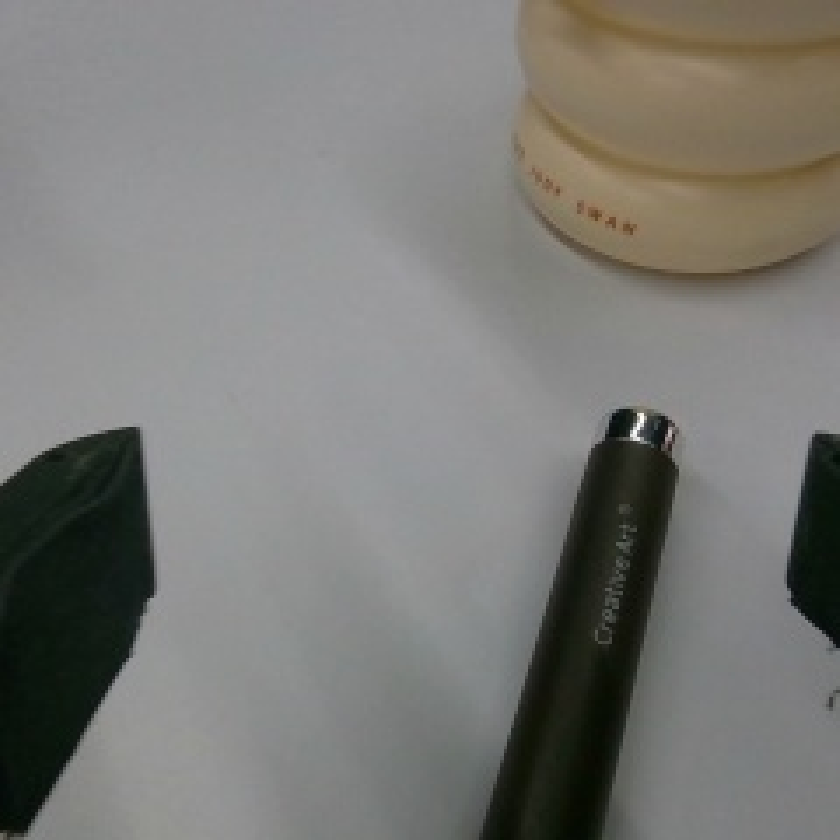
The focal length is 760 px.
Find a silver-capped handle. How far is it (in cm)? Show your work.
Position in the image: (593, 631)
Opposite edges: (545, 619), (640, 643)
Apparent span = √((640 − 545)² + (643 − 619)²) = 98 px
Physical span ≈ 1.7 cm
Distance from the camera = focal length × physical span / apparent span = 760 × 1.7 / 98 = 13.2 cm
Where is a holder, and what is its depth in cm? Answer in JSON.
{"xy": [715, 141], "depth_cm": 17.3}
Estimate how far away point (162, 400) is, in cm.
20.1
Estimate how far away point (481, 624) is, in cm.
15.6
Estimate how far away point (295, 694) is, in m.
0.15
